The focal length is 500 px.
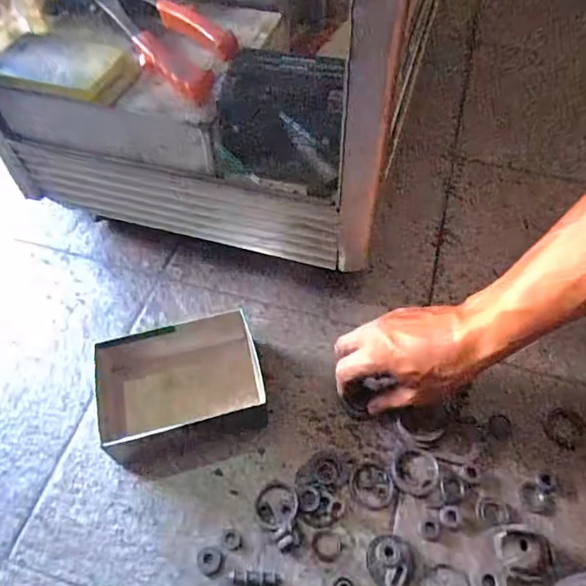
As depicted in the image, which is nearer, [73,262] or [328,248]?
[328,248]

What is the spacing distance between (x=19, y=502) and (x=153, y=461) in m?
0.12

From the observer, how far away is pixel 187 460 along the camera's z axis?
1.491 feet

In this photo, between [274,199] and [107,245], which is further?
[107,245]

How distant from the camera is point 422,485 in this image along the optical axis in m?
0.44

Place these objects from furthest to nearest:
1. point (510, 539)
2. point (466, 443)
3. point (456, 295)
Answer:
point (456, 295) > point (466, 443) > point (510, 539)

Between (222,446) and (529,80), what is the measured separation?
59.4 centimetres

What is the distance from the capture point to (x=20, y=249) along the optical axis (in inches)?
23.14

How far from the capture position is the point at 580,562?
401 millimetres

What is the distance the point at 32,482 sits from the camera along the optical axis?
0.45 metres

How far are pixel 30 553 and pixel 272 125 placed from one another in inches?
15.86

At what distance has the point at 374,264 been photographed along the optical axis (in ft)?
1.88

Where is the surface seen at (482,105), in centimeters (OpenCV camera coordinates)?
(25.8, -25.6, 68.2)

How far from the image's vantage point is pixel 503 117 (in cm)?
70.2

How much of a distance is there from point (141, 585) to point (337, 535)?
162 millimetres

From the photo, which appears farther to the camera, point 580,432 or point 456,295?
point 456,295

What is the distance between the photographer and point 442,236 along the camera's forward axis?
1.955 ft

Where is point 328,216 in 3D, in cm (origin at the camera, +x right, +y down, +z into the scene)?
(3.1, -6.7, 43.7)

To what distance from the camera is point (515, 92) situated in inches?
26.38

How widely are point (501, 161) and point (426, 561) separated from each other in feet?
1.60

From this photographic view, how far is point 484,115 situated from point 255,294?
0.42m

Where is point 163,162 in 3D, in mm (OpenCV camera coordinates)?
(-116, -117, 445)

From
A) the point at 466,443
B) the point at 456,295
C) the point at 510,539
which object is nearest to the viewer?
the point at 510,539
